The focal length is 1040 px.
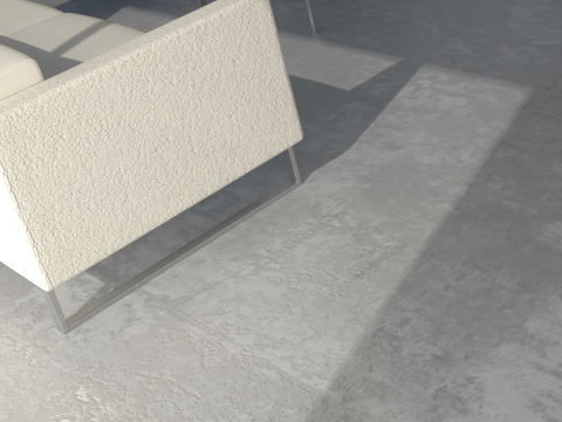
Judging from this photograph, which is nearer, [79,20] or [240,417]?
[240,417]

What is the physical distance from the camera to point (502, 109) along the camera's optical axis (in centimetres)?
304

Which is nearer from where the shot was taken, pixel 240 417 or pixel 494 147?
pixel 240 417

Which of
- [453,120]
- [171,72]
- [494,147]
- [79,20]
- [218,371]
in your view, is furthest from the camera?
[79,20]

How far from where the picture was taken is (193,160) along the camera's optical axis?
2617 millimetres

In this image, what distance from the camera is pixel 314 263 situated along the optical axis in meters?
2.58

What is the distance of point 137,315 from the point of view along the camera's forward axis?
8.45ft

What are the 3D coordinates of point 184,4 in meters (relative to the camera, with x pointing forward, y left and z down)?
(4.60, 0.43, -0.91)

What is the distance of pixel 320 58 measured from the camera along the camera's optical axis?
3709mm

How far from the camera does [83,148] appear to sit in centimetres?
242

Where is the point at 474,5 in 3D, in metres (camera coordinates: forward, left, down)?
(3.81, -0.73, -0.77)

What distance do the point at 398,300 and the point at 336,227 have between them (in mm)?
386

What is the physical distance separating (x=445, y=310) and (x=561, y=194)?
515mm

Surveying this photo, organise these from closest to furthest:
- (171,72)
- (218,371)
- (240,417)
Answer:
(240,417) → (218,371) → (171,72)

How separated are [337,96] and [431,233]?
0.95m

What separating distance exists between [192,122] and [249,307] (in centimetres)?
48

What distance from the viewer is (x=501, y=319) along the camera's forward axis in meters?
2.22

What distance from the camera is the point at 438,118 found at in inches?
122

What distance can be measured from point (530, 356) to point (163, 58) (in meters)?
1.09

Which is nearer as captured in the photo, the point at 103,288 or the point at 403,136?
the point at 103,288

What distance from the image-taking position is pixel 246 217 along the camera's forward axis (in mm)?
2844

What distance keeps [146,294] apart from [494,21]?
172cm

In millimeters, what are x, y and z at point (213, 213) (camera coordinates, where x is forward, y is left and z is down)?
(2916, 184, 6)
